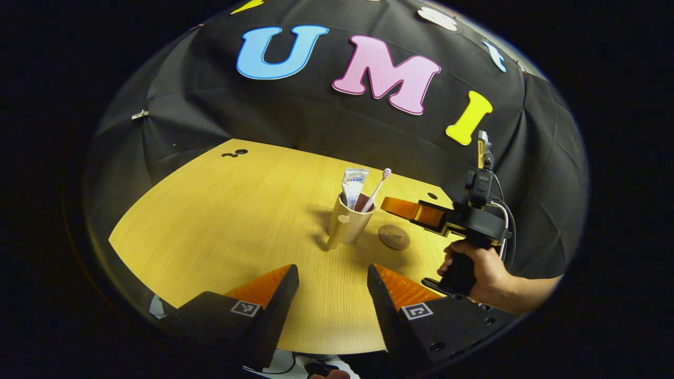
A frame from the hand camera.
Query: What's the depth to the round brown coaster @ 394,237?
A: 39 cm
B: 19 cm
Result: A
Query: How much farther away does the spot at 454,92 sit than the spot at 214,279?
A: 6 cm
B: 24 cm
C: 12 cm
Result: B
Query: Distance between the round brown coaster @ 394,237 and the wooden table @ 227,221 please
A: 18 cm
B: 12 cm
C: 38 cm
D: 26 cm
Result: C
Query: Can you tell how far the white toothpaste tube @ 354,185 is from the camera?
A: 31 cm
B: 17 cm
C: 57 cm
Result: A
